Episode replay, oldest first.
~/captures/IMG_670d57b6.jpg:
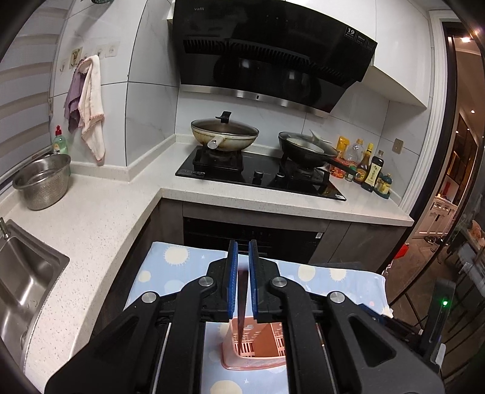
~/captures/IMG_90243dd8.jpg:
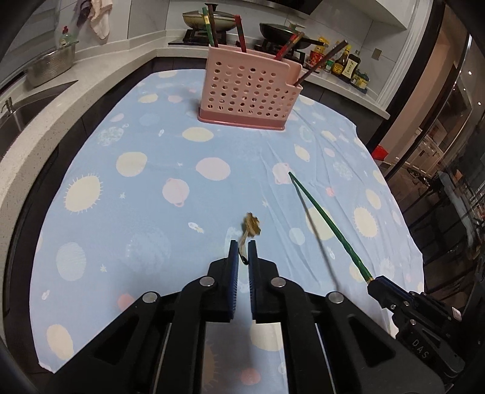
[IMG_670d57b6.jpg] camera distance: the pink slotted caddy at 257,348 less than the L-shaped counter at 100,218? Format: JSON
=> {"result": true}
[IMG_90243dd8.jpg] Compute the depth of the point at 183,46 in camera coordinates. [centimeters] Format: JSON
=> {"result_cm": 57.3}
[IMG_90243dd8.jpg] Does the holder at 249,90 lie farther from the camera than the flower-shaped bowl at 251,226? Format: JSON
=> {"result": true}
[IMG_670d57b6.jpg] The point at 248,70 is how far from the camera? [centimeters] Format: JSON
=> {"result_cm": 79.0}
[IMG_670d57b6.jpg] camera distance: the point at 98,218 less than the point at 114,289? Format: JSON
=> {"result": false}
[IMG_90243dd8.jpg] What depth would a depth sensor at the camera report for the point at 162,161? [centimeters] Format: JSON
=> {"result_cm": 24.6}
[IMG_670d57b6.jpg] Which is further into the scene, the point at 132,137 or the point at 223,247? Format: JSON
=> {"result": "point at 223,247"}
